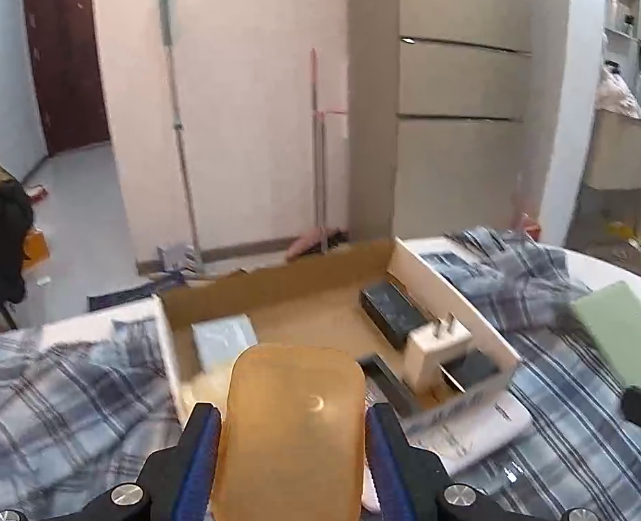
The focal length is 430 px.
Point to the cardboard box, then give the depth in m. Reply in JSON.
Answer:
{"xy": [294, 287], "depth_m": 0.392}

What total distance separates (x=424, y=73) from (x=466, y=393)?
3.773 ft

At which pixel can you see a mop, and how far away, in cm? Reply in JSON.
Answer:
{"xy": [166, 19], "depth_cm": 128.4}

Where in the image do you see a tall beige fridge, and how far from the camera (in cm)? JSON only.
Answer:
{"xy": [460, 44], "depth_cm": 115.5}

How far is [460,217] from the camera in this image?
149.6 centimetres

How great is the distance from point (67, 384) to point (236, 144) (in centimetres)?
145.4

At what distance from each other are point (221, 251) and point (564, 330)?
161.4cm

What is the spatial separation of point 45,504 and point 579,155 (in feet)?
6.633

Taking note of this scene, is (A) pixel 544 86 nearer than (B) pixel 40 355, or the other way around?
(B) pixel 40 355

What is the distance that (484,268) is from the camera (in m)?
0.438

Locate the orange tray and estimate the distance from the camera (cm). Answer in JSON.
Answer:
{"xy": [290, 446], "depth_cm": 10.9}

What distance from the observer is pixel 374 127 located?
1.445 meters

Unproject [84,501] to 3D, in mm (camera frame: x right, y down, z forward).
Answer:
(-150, 151, 209)

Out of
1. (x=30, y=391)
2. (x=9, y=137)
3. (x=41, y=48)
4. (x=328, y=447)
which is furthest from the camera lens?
(x=41, y=48)

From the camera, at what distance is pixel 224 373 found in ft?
0.751

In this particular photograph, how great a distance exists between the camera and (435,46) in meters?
1.145

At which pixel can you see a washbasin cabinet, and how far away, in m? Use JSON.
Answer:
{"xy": [626, 148], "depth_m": 1.608}

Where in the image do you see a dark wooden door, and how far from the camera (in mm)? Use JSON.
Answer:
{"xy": [65, 44], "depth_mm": 3102}

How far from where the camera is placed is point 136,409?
0.932 ft

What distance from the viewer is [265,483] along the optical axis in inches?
4.06

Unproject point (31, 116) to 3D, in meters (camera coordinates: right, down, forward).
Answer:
(-2.681, -1.447, 3.194)

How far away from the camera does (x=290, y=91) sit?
1.563 metres

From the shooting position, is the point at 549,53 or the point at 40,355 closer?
the point at 40,355
